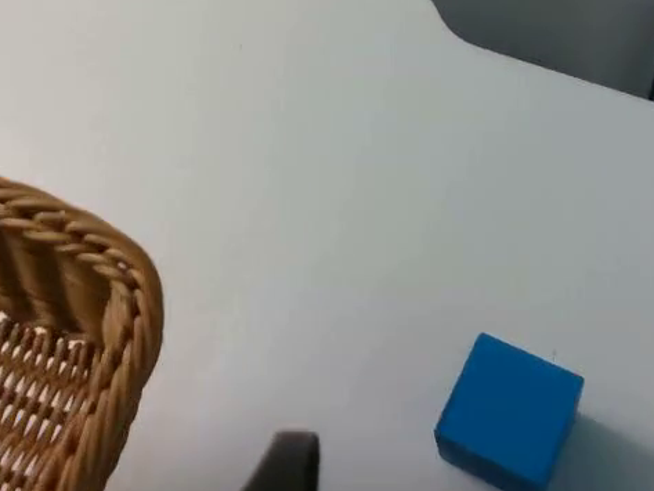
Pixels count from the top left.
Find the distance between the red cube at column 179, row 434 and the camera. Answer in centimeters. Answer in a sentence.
I don't see a red cube.
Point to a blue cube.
column 508, row 417
